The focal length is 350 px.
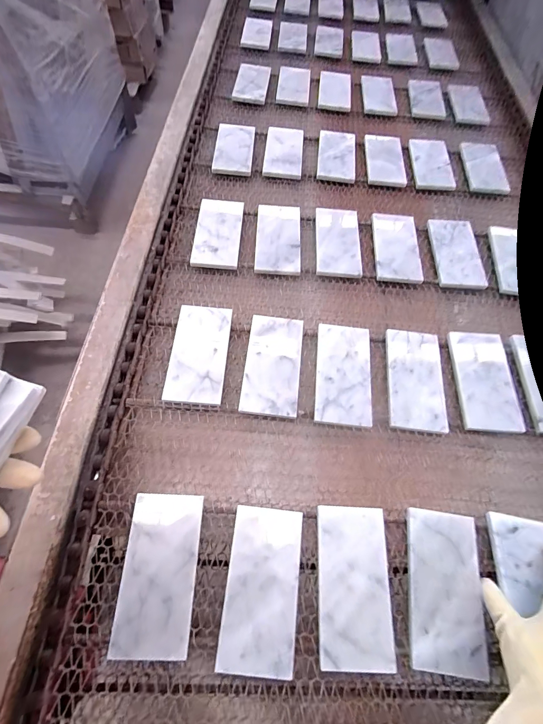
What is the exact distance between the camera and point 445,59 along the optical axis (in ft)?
3.402

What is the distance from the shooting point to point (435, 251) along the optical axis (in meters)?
0.647

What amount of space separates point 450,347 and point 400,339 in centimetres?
8.4

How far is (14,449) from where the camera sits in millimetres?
282

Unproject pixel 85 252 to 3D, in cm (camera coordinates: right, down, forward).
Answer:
(-96.0, -56.2, 178.1)

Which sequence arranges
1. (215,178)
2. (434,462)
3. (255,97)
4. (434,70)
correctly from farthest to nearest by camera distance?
1. (434,70)
2. (255,97)
3. (215,178)
4. (434,462)

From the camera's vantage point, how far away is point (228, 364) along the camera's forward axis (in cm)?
52.9

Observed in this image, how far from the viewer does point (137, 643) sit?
0.355 meters

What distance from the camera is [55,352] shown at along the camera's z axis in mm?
1408

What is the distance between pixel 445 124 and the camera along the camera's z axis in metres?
0.893

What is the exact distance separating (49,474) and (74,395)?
0.106m

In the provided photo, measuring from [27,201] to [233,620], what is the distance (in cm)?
196.5

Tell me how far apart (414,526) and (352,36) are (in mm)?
1424

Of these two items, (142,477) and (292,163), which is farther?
(292,163)

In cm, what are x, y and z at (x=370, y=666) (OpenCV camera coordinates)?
(10.3, 31.6, 35.9)

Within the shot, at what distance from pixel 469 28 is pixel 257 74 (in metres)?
0.790

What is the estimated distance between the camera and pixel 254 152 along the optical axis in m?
0.772

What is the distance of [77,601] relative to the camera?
0.378 m

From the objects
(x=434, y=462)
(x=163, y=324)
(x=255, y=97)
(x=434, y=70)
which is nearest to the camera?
(x=434, y=462)

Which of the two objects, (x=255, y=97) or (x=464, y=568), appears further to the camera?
(x=255, y=97)

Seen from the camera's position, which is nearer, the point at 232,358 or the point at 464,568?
the point at 464,568

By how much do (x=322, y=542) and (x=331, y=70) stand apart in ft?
3.989

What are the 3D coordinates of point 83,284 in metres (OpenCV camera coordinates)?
(-0.827, -0.341, 1.522)
